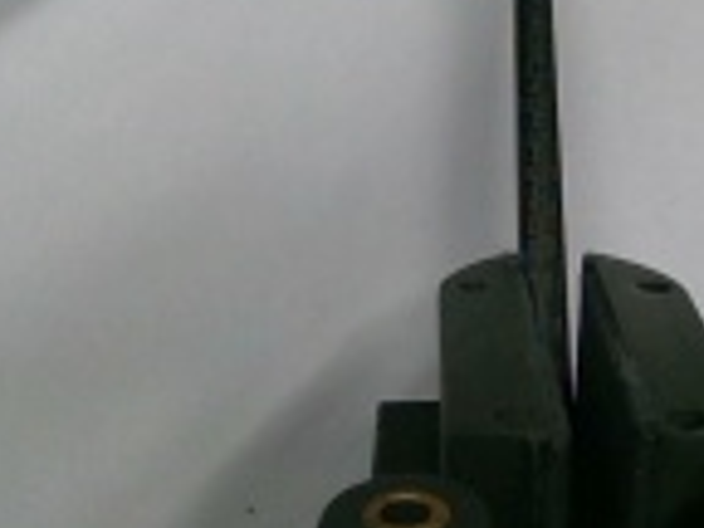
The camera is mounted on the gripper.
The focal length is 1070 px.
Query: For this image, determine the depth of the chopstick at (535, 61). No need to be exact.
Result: 0.14 metres
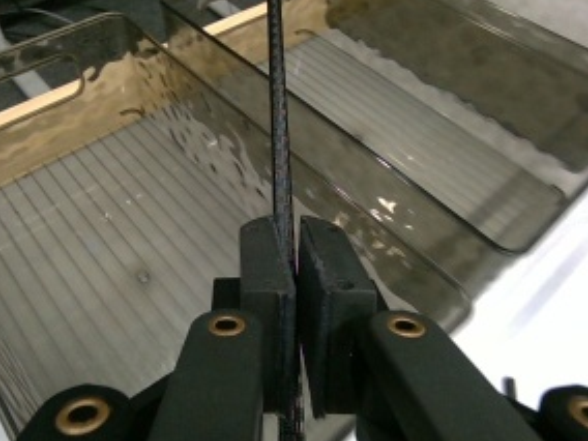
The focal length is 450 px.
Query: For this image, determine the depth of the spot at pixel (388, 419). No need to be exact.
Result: 0.07 metres
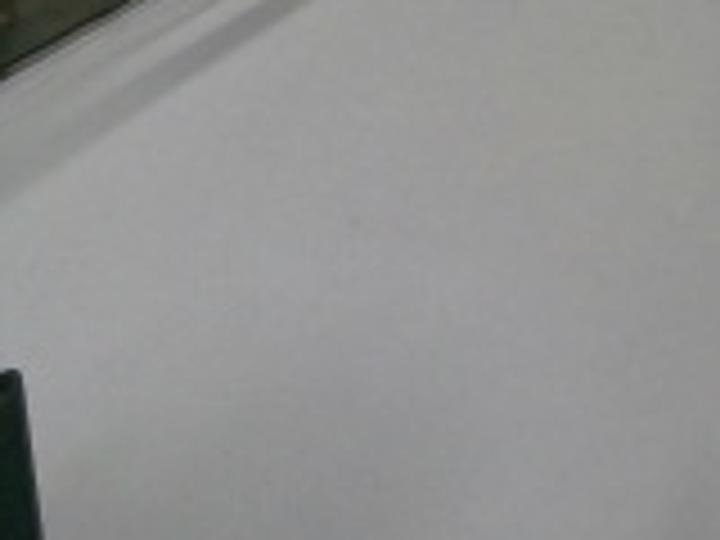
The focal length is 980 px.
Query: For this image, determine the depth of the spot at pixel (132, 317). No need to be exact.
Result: 0.18 metres
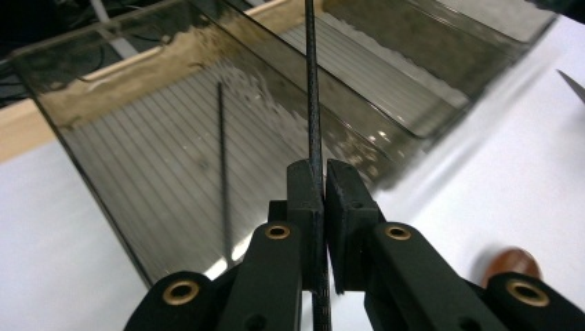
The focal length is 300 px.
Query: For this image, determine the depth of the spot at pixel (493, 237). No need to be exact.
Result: 0.25 metres
